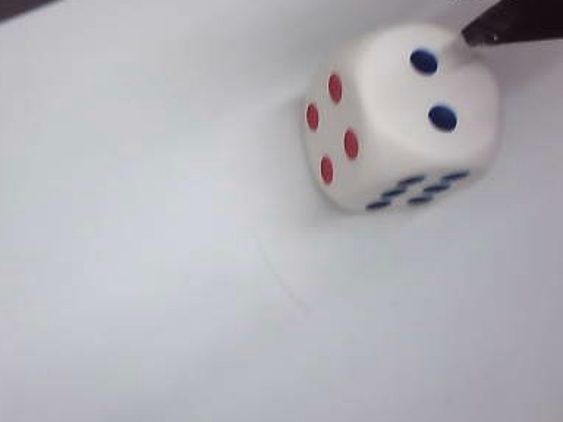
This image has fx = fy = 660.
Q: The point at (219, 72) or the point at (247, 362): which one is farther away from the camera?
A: point at (219, 72)
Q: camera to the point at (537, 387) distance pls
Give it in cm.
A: 39.8
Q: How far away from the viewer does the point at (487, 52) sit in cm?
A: 48.1
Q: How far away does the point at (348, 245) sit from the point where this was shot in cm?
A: 39.6
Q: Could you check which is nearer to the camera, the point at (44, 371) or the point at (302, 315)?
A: point at (44, 371)
